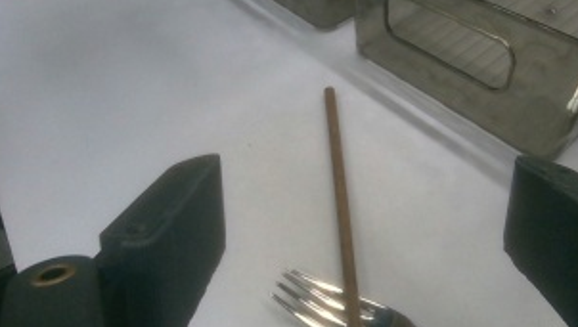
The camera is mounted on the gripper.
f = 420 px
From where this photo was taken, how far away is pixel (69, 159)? about 0.268 m
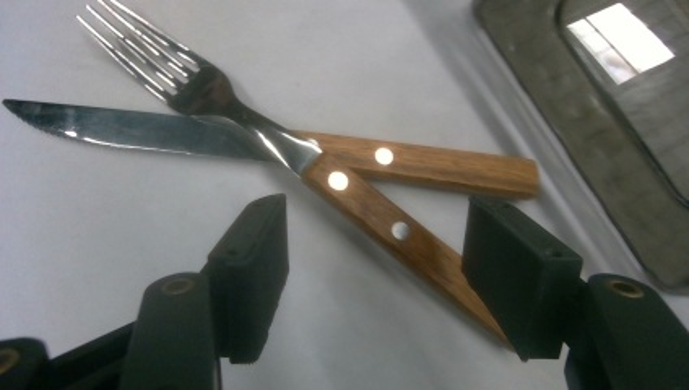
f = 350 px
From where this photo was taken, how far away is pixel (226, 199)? about 0.134 m
